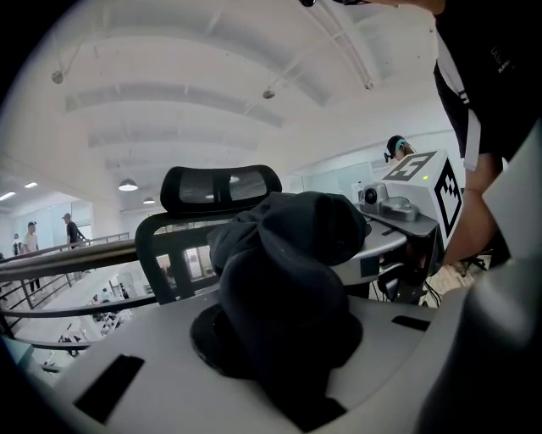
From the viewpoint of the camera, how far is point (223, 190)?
1.281 ft

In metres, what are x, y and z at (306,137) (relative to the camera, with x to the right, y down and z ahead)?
(0.980, -2.166, 3.112)

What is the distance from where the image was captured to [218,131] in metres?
3.103

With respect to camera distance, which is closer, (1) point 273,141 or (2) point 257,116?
(2) point 257,116

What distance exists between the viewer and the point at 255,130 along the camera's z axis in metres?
3.388

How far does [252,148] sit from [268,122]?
115.5cm

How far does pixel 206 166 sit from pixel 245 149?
164.0 cm

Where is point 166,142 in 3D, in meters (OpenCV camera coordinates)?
(-3.005, -2.128, 2.762)

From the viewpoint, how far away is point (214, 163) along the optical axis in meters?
4.343

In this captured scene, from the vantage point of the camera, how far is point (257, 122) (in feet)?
10.212

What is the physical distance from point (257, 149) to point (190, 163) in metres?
2.452

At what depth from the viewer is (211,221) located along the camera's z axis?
1.161ft

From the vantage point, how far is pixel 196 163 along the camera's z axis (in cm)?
403.5

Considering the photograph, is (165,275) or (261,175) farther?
(261,175)

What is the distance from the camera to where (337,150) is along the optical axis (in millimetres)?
2686

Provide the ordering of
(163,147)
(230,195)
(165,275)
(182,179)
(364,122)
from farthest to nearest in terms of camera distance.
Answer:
(163,147), (364,122), (230,195), (182,179), (165,275)

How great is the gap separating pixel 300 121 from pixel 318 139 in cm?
77.6

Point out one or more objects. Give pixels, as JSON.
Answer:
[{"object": "bag", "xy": [283, 280]}]
